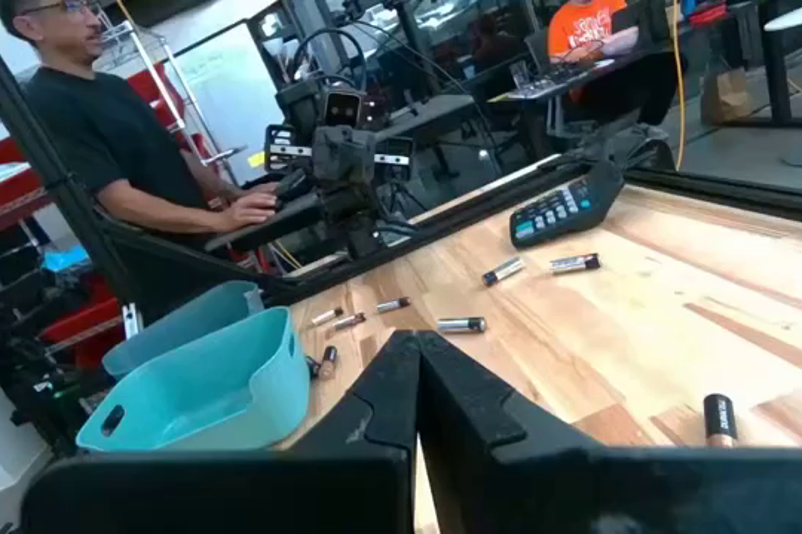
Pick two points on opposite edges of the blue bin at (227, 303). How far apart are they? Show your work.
True size ≈ 22.2 cm
Opposite edges: (102, 365), (257, 289)
Size in pixels = sqrt((257 - 102)^2 + (365 - 289)^2) = 173 px
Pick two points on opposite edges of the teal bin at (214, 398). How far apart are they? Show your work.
True size ≈ 20.5 cm
Opposite edges: (91, 450), (305, 361)
Size in pixels = sqrt((305 - 91)^2 + (450 - 361)^2) = 232 px
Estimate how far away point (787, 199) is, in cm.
42.9
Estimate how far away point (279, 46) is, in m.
3.113
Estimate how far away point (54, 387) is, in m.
0.816
